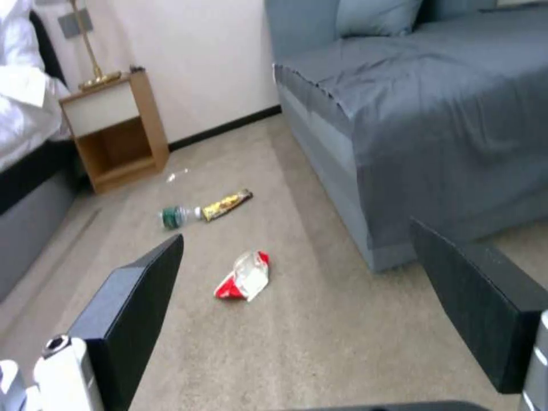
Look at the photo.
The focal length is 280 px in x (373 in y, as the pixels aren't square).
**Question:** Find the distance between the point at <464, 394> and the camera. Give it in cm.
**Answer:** 44.4

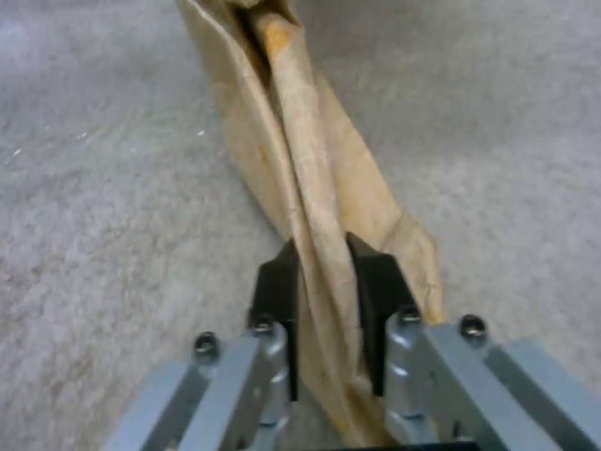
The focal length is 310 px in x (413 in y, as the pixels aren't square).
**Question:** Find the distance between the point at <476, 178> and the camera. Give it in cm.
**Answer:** 19.6

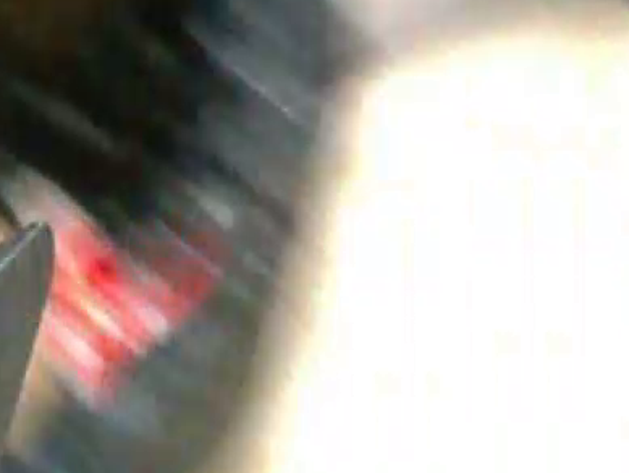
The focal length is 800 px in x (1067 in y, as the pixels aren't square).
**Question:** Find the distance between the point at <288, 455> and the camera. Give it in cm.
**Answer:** 52.9

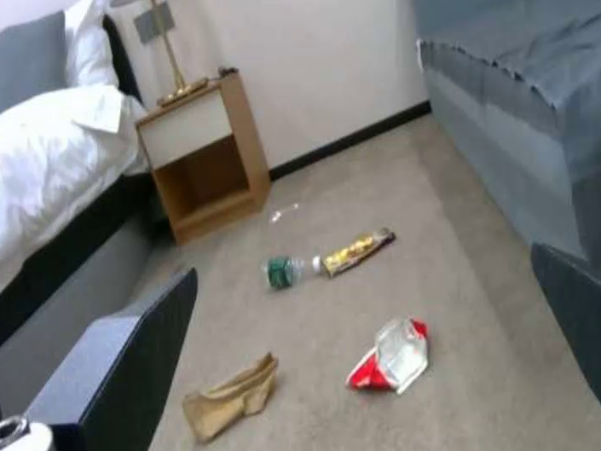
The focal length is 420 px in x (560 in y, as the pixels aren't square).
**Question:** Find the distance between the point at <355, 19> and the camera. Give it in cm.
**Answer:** 189.5

